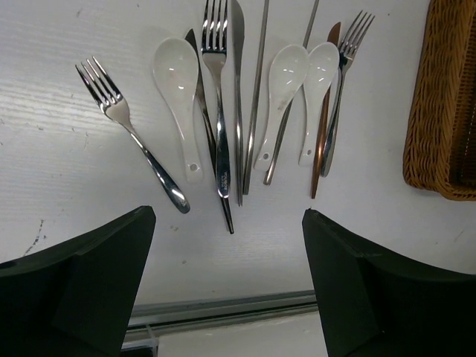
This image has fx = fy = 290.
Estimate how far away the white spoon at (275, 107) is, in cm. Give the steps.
True size ~ 13.4 cm
Edges: (255, 168), (297, 45)
Size in pixels = sqrt((297 - 255)**2 + (168 - 45)**2) = 130 px
Distance from the camera = focal length * true size / size in pixels = 290 * 13.4 / 130 = 29.9 cm
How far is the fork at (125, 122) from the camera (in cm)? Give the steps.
True size ~ 16.5 cm
Edges: (83, 63), (188, 211)
Size in pixels = sqrt((188 - 83)**2 + (211 - 63)**2) = 181 px
Distance from the camera = focal length * true size / size in pixels = 290 * 16.5 / 181 = 26.4 cm
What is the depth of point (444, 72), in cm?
35.4
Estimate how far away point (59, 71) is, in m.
0.24
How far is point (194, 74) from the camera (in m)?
0.27
